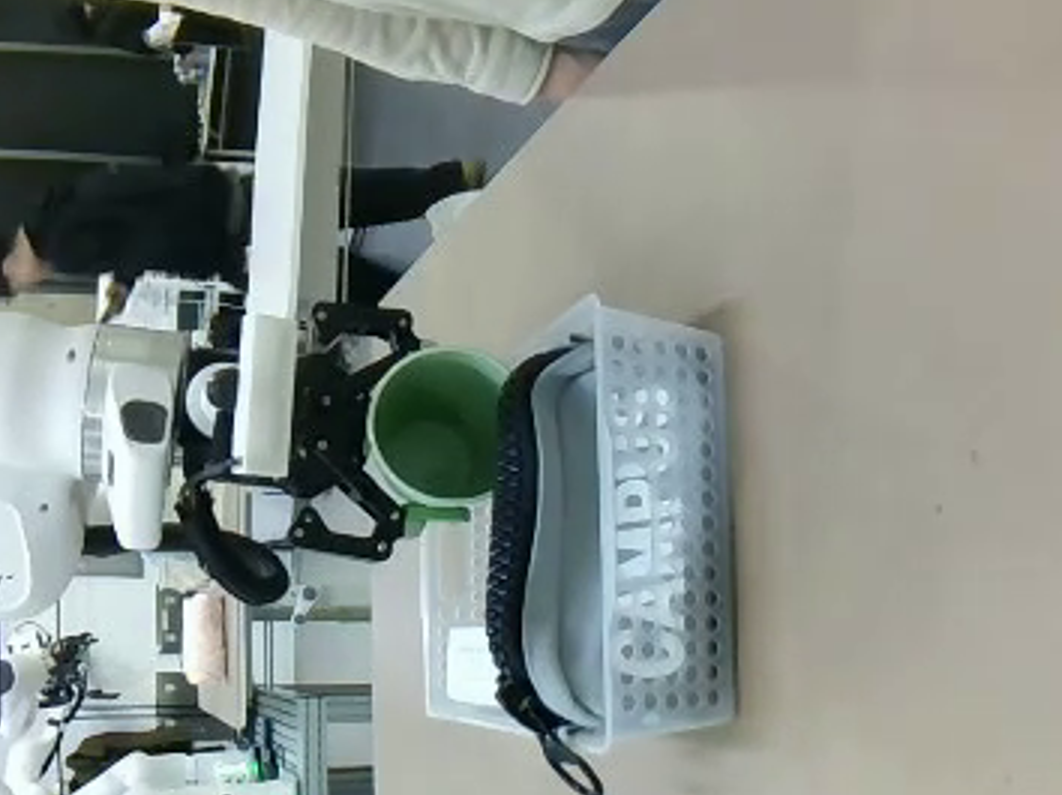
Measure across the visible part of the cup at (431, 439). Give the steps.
True size ≈ 10.2 cm
Endpoints: (421, 527), (442, 349)
Size in the image = √((442 − 421)² + (527 − 349)²) = 179 px
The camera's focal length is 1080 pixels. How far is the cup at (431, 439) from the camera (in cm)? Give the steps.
Depth = focal length × true size / size in the image = 1080 × 10.2 / 179 = 61.5 cm
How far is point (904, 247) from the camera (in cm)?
40.0
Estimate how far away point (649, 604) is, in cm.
50.0
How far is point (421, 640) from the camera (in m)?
1.016
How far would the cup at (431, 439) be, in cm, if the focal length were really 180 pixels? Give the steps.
Depth = focal length × true size / size in the image = 180 × 10.2 / 179 = 10.3 cm
